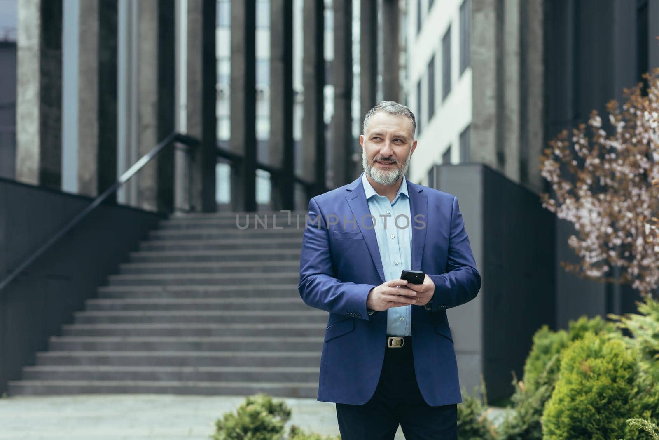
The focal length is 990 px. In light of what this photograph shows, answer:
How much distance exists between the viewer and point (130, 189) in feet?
65.1

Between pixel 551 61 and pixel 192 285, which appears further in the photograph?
pixel 551 61

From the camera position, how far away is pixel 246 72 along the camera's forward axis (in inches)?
872

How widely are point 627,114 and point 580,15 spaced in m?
7.39

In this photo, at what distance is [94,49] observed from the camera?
15133 millimetres

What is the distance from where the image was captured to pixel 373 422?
11.9 ft

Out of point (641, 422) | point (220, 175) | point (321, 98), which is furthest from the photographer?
point (321, 98)

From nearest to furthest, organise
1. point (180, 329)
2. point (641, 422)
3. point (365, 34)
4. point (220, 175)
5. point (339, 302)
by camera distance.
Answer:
point (339, 302) → point (641, 422) → point (180, 329) → point (220, 175) → point (365, 34)

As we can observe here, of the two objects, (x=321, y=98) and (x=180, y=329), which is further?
(x=321, y=98)

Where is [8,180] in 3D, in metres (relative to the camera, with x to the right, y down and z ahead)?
(-3.65, -0.45, 11.24)

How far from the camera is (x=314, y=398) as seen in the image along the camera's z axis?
1123cm

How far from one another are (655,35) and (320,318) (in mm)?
5217

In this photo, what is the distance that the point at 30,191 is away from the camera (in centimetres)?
1195

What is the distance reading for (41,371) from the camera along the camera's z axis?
11.7 meters

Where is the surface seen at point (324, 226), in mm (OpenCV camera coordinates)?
(-18, 25, 3701)

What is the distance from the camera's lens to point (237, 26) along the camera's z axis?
21969 mm

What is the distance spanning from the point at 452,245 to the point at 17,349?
29.5ft

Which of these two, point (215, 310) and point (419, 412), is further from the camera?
point (215, 310)

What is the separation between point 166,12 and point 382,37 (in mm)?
17708

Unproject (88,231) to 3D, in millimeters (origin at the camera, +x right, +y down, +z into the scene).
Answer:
(-3362, 155, 13828)

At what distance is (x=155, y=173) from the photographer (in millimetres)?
18125

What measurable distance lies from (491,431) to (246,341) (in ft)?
18.4

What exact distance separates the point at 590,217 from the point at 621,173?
37.1 inches
